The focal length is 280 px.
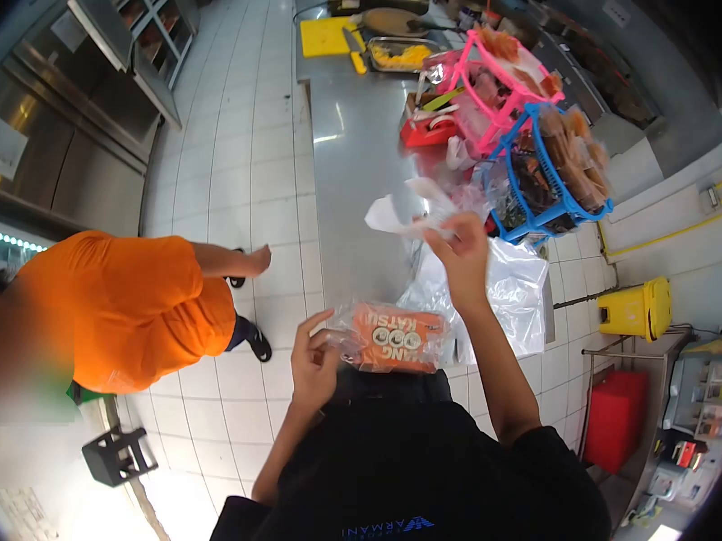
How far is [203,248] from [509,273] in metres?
0.762

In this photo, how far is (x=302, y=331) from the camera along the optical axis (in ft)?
1.182

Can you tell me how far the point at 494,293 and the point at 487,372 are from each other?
0.355 m

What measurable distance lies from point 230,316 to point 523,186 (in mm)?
884

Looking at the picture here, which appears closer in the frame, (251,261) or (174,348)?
(174,348)

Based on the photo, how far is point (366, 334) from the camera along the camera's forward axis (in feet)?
1.638

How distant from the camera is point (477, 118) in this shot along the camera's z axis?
73.1 cm

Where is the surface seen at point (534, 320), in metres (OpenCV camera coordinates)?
(0.497, 0.138, 0.668)

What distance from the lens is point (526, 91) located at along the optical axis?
1.482 ft

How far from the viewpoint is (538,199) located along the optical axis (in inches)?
21.46

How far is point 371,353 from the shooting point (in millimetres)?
466

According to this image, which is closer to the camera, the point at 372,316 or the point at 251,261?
the point at 372,316

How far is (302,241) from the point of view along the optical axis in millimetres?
1605

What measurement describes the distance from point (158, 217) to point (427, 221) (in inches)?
77.30

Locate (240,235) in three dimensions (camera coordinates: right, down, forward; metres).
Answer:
(-0.742, -0.223, 1.592)

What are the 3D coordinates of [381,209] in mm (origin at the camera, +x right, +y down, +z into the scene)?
(35, -103, 455)

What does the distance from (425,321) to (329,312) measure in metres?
0.225

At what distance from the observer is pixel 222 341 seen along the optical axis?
0.726 meters

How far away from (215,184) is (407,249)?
60.89 inches

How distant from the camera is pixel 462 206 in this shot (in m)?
0.690
